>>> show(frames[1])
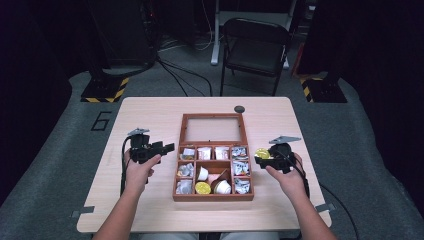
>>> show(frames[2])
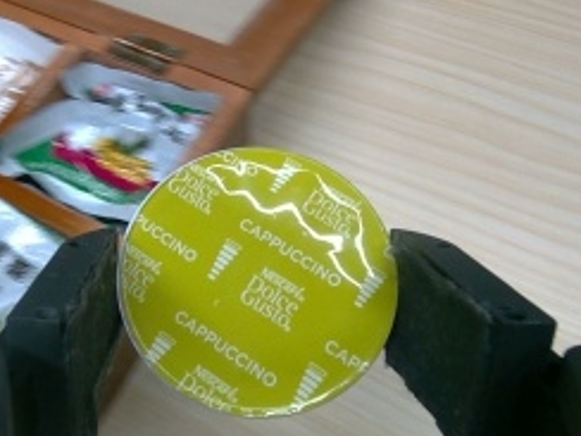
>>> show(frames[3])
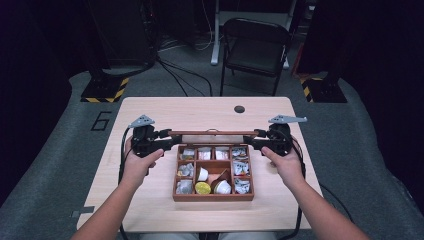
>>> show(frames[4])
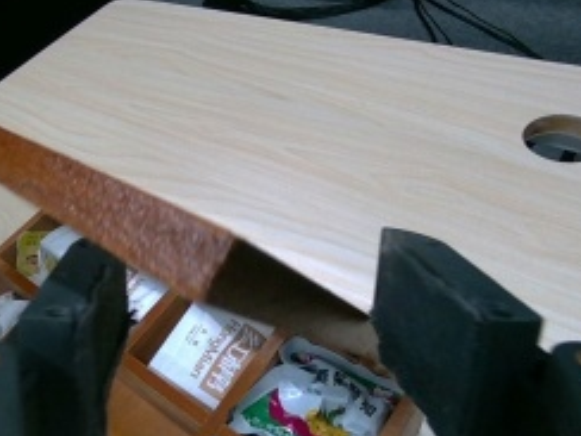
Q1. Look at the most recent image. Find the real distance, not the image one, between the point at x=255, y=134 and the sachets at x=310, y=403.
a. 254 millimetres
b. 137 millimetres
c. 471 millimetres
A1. a

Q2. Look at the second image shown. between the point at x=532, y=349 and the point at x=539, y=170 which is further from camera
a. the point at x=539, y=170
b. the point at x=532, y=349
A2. a

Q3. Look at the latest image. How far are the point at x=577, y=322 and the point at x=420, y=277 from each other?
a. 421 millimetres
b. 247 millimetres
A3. b

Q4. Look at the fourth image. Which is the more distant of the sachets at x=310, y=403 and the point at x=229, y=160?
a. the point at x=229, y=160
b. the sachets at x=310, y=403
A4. a

